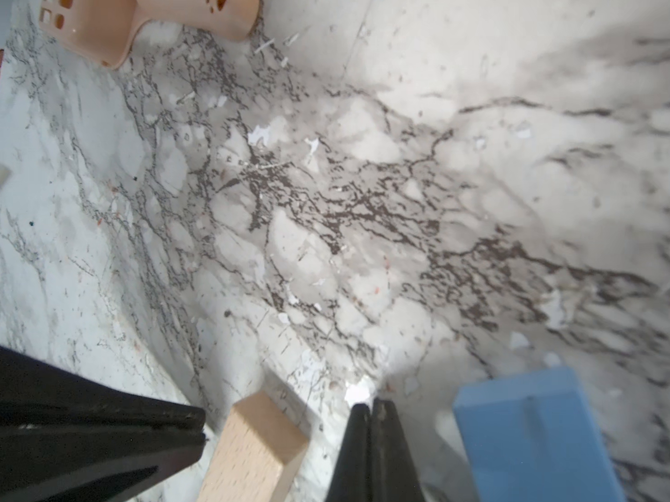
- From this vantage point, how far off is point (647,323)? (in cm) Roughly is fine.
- 6 cm
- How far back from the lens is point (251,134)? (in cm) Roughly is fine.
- 13 cm
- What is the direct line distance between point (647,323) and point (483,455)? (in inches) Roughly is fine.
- 2 in
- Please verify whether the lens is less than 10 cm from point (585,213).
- yes
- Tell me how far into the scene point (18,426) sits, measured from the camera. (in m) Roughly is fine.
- 0.11 m
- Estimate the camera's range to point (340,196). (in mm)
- 109 mm
